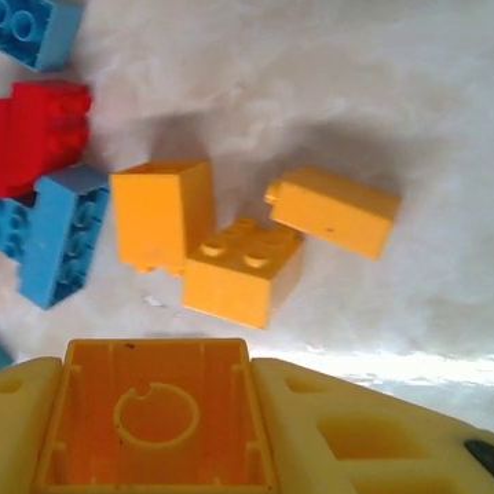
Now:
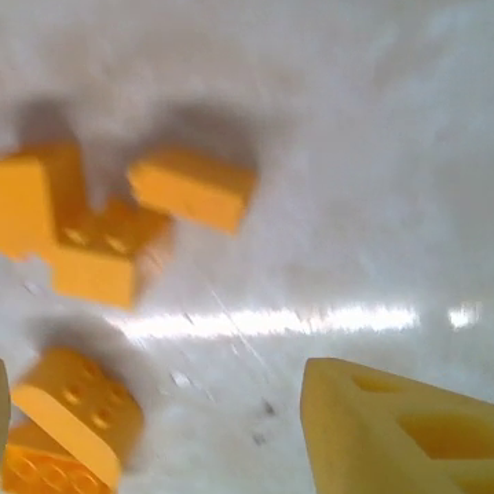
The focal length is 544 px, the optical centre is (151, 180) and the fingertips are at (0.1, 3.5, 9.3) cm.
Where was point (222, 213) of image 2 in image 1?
[364, 237]
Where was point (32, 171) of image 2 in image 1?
[168, 181]
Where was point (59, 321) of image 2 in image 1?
[179, 338]
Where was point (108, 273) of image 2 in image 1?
[243, 290]
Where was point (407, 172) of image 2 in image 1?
out of view
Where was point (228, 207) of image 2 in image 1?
[372, 231]
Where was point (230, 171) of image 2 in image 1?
[372, 194]
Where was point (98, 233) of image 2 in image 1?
[232, 249]
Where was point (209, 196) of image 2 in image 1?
[352, 218]
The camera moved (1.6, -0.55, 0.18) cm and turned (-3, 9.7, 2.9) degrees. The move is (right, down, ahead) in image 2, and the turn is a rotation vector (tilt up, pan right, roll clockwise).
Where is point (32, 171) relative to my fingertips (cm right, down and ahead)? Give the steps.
Same point in image 1: (168, 181)
Lens distortion: small
With the camera's turn undone = (168, 181) rotated by (3, -9.7, -2.9) degrees = (75, 154)
Shift in x = 75 - 32 = 43 px
Pixels from centre = 75 - 151 = -76 px
Depth = (focal length * move right - pixels from centre * move ahead) / shift = (544 * 1.6 - (-76) * 0.18) / 43 = (870.4 - (-13.68)) / 43 = 884.08 / 43 = 20.6 cm
Right of the camera = (x - centre x) * depth / focal length = (32 - 151) * 20.6 / 544 = -4.5 cm
Down from the camera = (y - centre y) * depth / focal length = (171 - 180) * 20.6 / 544 = -0.3 cm
Offset = (right, down, depth) - fingertips = (-4.5, -0.3, 20.6) - (0.1, 3.5, 9.3) = (-4.6, -3.8, 11.3) cm
Between the fingers? no
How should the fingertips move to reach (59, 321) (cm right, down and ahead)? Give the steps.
Same point in image 1: (179, 338)
Lens distortion: small
With the camera's turn undone = (179, 338) rotated by (3, -9.7, -2.9) degrees = (94, 309)
Shift in x = 94 - 59 = 35 px
Pixels from centre = 94 - 151 = -57 px
Depth = (focal length * move right - pixels from centre * move ahead) / shift = (544 * 1.6 - (-57) * 0.18) / 35 = (870.4 - (-10.26)) / 35 = 880.66 / 35 = 25.2 cm
Right of the camera = (x - centre x) * depth / focal length = (59 - 151) * 25.2 / 544 = -4.3 cm
Down from the camera = (y - centre y) * depth / focal length = (321 - 180) * 25.2 / 544 = 6.5 cm
Offset = (right, down, depth) - fingertips = (-4.3, 6.5, 25.2) - (0.1, 3.5, 9.3) = (-4.4, 3.0, 15.9) cm
Between the fingers? no
